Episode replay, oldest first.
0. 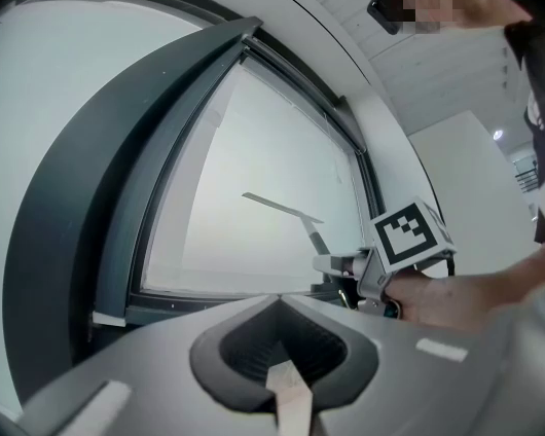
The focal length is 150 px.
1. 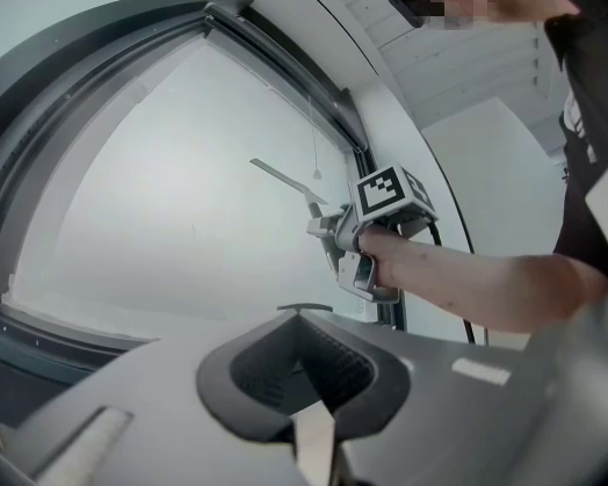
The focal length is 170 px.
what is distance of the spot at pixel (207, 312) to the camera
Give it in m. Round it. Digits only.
0.22
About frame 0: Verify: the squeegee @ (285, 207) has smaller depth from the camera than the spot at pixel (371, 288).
Nope.
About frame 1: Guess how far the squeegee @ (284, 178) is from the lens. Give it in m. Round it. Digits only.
0.40
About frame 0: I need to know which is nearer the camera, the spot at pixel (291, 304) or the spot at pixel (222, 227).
spot at pixel (291, 304)
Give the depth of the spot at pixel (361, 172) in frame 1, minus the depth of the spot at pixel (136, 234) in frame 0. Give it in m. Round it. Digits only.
0.58
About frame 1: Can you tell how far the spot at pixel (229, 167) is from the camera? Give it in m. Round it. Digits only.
0.30
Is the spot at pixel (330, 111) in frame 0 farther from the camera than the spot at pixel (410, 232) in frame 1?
Yep.
